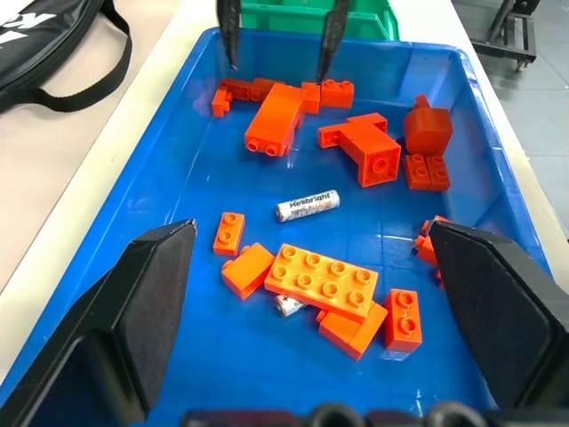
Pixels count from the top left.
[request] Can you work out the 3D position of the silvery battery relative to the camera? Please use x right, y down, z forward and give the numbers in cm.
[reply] (0.7, -0.4, 23.5)
